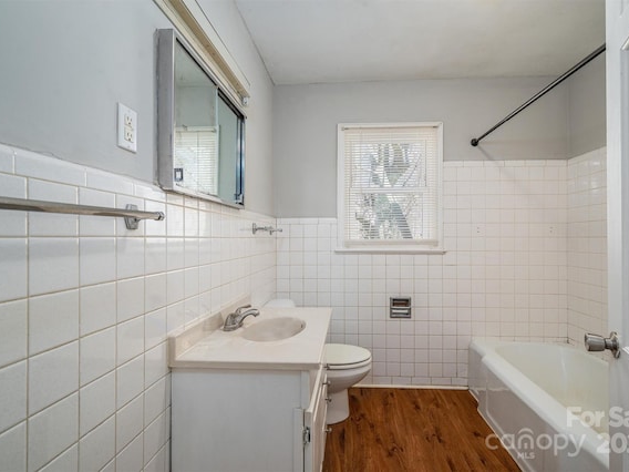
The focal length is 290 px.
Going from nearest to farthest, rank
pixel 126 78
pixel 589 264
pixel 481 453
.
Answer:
pixel 126 78
pixel 481 453
pixel 589 264

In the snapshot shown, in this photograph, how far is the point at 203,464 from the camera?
1.03 m

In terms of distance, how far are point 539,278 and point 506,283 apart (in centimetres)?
25

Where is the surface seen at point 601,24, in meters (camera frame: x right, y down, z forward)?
(1.77, -1.30, 1.72)

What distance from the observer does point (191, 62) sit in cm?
112

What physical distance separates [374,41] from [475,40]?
66 cm

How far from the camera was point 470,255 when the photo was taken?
2.28 metres

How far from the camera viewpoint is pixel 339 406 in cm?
193

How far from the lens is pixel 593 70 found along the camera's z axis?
1981mm

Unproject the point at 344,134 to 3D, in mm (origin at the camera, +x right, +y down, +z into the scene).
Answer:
(261, -848, 2432)

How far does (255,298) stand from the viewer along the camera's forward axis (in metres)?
1.93

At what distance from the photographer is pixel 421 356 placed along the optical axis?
7.58 ft

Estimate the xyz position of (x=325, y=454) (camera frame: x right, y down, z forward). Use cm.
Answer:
(6, 122, 162)

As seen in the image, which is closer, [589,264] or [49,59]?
[49,59]

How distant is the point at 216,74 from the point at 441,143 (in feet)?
5.75

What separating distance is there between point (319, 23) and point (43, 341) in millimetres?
1985

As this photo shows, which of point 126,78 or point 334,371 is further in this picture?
point 334,371

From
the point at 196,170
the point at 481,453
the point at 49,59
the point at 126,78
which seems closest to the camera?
the point at 49,59

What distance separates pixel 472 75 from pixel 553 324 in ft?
6.77

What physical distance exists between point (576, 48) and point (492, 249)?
1.49 m

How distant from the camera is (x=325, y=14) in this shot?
5.58ft

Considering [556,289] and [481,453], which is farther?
[556,289]

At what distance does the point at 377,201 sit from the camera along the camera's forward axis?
241 cm
